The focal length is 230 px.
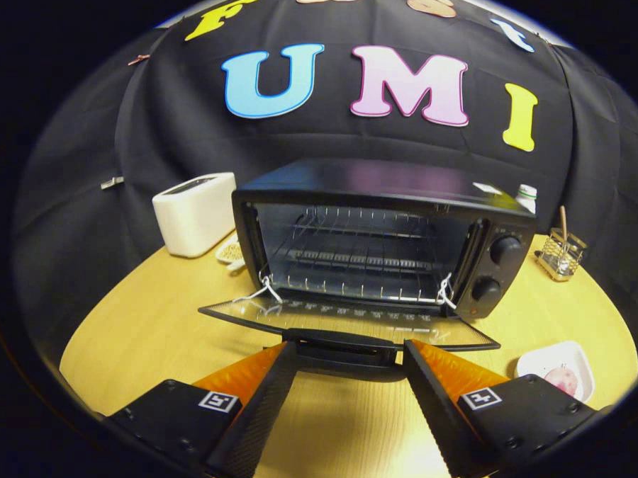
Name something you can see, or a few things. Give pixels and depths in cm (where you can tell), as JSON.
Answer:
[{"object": "small wire holder", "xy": [561, 251]}, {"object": "table", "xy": [126, 333]}, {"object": "white toaster", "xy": [196, 214], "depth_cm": 43.2}, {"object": "shallow white tray", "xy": [549, 361]}, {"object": "small dish", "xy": [230, 251], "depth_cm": 45.4}]

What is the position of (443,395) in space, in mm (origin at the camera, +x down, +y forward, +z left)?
(75, 64, -49)

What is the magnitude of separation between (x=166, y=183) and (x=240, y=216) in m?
0.61

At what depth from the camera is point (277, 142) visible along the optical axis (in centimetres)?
63.4

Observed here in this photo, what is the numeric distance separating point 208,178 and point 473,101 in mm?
823

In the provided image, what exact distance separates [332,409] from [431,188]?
296 millimetres

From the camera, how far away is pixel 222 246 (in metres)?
0.47

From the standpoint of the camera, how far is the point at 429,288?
282 millimetres

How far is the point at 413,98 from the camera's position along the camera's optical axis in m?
0.52

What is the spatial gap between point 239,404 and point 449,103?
0.82 m

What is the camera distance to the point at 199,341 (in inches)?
10.62

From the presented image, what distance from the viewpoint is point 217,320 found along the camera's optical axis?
0.31m

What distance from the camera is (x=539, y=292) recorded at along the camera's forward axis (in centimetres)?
28.3

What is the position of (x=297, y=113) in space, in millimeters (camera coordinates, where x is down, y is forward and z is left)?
(-418, 584, 77)

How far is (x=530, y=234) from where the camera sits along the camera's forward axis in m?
0.17

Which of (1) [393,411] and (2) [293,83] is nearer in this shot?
(1) [393,411]

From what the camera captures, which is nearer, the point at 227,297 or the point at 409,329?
the point at 409,329

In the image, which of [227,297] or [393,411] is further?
[227,297]
